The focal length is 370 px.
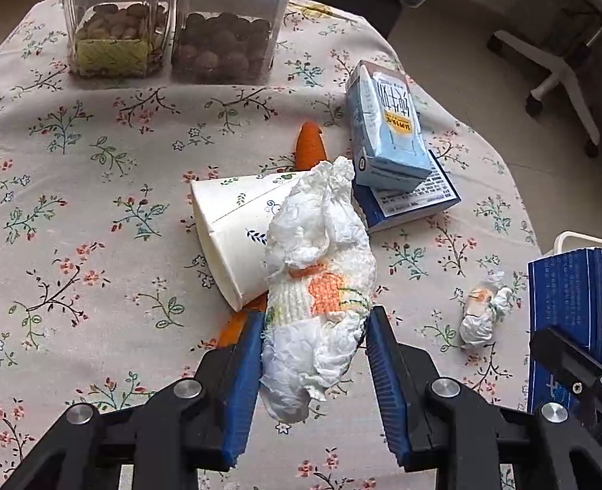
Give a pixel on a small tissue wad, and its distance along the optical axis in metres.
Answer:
[484,312], 0.248 metres

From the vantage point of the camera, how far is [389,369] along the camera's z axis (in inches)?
3.34

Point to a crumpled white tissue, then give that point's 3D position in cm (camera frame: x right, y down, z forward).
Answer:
[317, 287], at (0.5, 1.3, 11.4)

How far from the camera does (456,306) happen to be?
273mm

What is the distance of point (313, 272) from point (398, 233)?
18.6 centimetres

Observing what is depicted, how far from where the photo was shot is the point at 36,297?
0.193 metres

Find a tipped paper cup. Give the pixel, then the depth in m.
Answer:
(235, 228), 0.196 m

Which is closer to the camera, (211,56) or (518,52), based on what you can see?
(211,56)

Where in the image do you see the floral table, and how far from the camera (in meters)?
[25,205], 0.212 meters

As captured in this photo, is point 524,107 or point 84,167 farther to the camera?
point 524,107

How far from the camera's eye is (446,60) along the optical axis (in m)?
0.926

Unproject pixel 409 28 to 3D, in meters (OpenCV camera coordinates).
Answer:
(0.331, -0.664, 0.951)

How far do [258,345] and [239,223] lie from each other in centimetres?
10.1

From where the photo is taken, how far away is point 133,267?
22.1 centimetres

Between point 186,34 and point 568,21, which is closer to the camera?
point 186,34

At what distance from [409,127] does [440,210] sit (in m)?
0.077

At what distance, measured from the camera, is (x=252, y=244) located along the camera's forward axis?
0.197 meters

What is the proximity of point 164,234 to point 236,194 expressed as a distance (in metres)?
0.065

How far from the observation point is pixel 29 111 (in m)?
0.231

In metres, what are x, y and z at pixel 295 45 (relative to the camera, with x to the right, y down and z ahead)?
(-0.008, -0.205, 0.340)

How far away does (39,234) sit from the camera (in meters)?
0.208

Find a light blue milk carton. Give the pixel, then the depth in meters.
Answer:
(383, 127), 0.257 meters

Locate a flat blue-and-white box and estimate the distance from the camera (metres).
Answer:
[414,198], 0.282 metres
